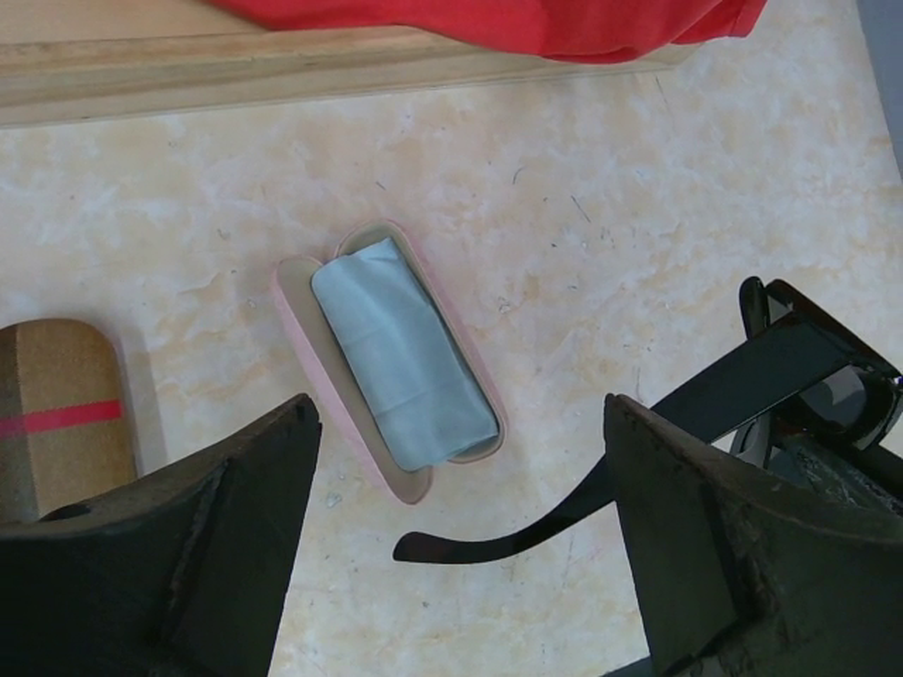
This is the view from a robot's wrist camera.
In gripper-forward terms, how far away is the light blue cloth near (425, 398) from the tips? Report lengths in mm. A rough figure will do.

approx. 114 millimetres

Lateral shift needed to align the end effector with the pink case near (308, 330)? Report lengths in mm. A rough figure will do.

left by 85 millimetres

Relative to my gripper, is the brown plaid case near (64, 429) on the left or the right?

left

